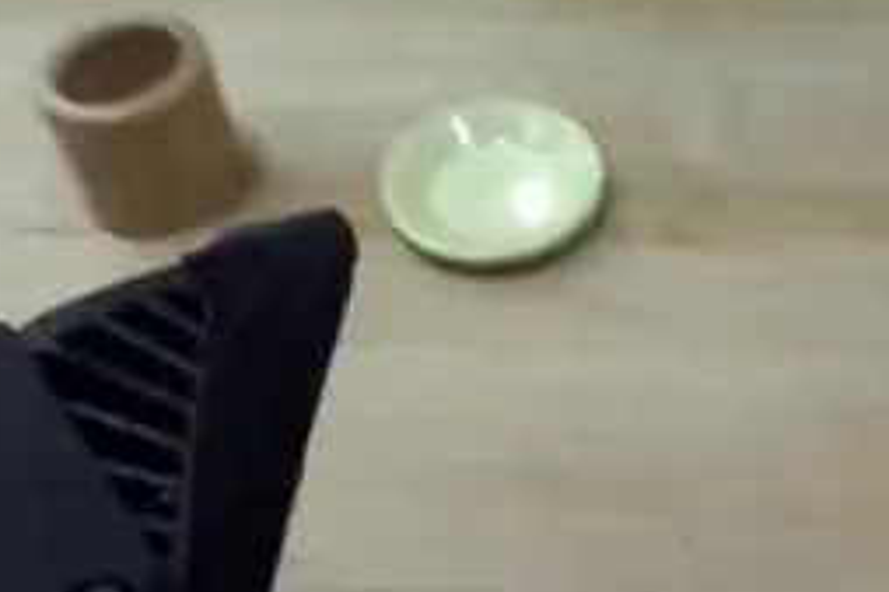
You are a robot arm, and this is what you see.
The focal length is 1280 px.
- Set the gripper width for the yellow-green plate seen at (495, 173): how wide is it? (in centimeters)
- About 8.1 cm, judging by the image.
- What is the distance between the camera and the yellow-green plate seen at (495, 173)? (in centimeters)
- Estimated at 47.2 cm.
